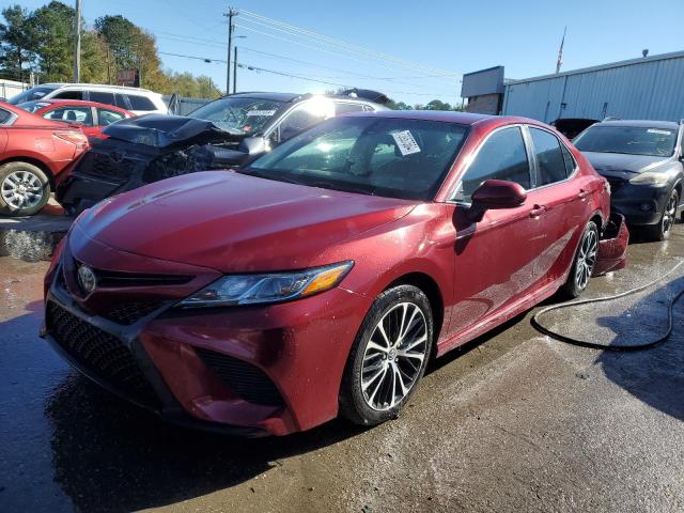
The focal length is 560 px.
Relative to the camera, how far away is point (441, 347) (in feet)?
10.5

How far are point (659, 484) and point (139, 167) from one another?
5094 mm

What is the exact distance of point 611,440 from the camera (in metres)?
2.93

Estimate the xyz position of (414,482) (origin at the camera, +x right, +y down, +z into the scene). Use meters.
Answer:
(0.32, 0.99, 2.47)

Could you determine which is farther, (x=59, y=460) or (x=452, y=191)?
(x=452, y=191)

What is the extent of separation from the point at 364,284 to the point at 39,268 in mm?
3930

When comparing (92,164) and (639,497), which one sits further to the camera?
(92,164)

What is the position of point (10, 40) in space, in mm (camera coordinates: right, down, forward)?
(-41441, -27027, 70188)

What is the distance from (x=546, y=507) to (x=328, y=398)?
1.03 m

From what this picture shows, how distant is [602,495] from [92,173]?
18.2 feet

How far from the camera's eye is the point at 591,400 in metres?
3.35

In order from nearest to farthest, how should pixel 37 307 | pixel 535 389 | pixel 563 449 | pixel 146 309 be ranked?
pixel 146 309 → pixel 563 449 → pixel 535 389 → pixel 37 307

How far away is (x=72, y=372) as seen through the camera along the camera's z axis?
3186mm

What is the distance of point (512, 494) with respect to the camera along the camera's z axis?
8.04ft

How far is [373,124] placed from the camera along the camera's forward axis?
3.89m

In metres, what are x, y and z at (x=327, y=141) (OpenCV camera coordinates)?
(-0.10, -0.79, 3.86)

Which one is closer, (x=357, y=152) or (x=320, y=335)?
(x=320, y=335)

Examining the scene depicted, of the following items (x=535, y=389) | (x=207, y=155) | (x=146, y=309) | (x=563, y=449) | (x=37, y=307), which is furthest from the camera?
(x=207, y=155)

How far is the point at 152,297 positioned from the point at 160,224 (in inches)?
18.0

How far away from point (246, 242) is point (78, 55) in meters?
32.2

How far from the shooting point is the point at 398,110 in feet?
13.7

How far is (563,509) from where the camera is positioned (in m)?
2.38

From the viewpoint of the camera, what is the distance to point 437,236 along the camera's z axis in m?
2.93
